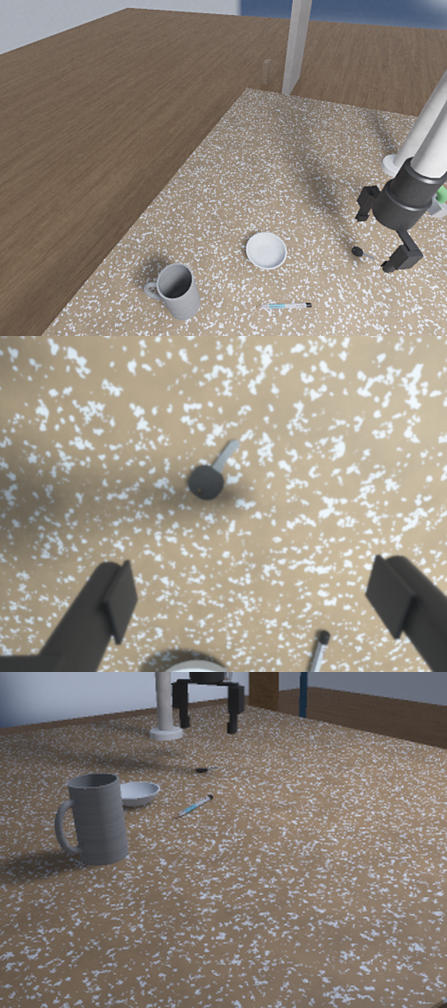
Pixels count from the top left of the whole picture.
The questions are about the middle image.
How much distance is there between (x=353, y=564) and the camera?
210 millimetres

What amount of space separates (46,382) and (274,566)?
0.657 ft

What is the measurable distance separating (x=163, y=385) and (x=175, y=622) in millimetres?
196

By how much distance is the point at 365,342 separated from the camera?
0.148m

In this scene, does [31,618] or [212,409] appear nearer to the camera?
[212,409]

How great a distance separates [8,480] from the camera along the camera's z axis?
188 millimetres

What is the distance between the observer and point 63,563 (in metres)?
0.217

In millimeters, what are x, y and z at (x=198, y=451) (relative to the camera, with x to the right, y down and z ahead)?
(-17, -35, 176)

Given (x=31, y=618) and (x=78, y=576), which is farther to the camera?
(x=31, y=618)

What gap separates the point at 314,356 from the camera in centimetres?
15.2

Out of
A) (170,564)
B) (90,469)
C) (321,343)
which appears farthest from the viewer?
(170,564)

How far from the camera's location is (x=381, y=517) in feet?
0.632

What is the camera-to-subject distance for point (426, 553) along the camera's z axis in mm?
204

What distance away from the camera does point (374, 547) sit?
8.01 inches

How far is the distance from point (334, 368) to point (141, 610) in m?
0.237

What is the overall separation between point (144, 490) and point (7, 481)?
0.097 m

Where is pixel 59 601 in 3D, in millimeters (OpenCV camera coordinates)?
(-145, 87, 234)
